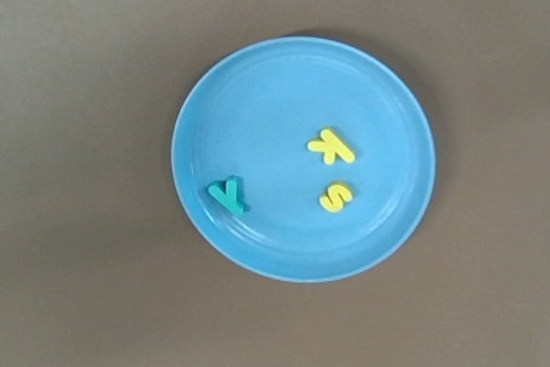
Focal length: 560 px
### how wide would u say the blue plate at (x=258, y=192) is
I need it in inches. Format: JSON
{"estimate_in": 7.8}

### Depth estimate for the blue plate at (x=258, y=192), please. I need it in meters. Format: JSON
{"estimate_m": 0.454}

